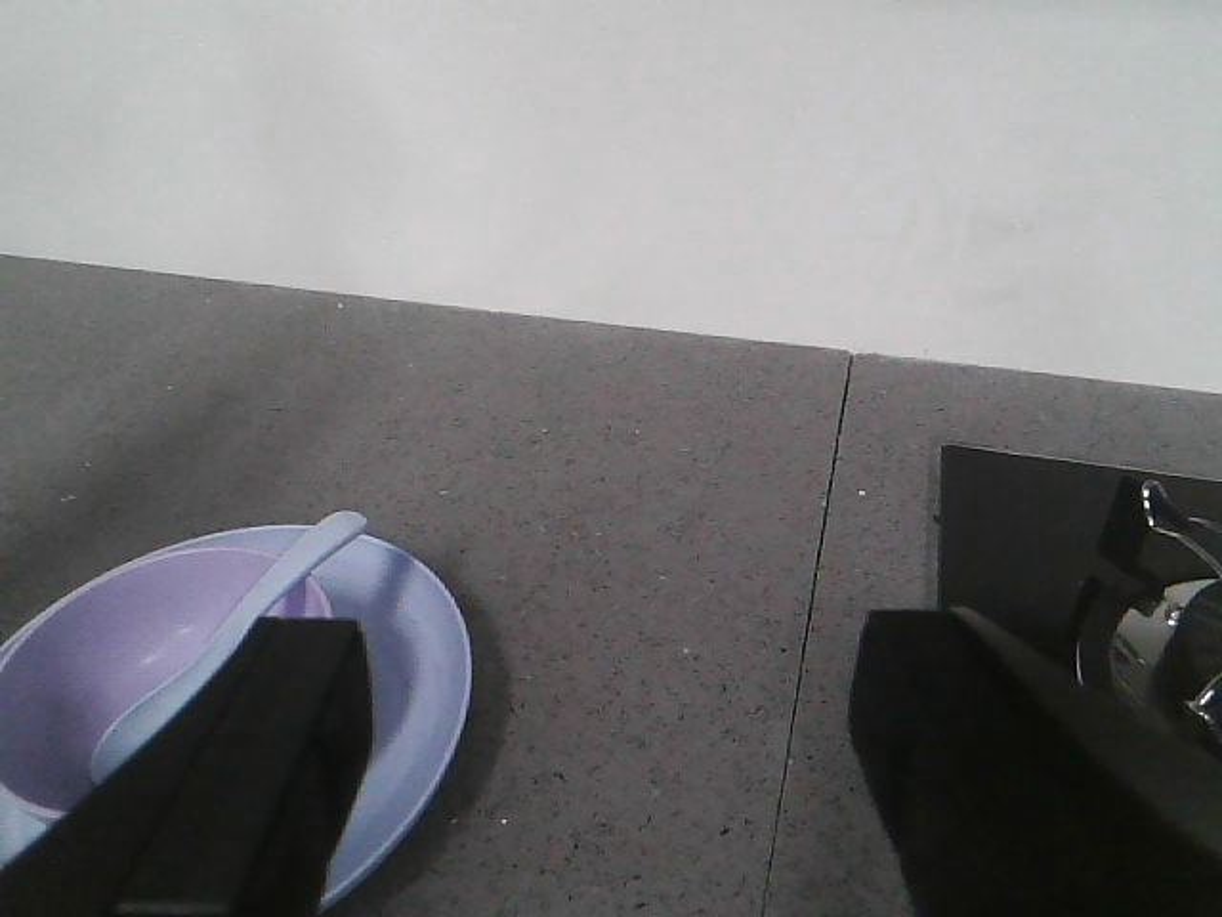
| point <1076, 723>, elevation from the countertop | 0.283 meters |
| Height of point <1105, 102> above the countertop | 0.179 meters |
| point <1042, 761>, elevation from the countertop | 0.282 meters |
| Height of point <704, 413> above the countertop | 0.000 meters |
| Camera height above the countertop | 0.354 meters |
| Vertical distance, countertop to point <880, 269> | 0.064 meters |
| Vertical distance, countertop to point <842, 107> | 0.169 meters |
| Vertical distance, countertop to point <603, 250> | 0.059 meters |
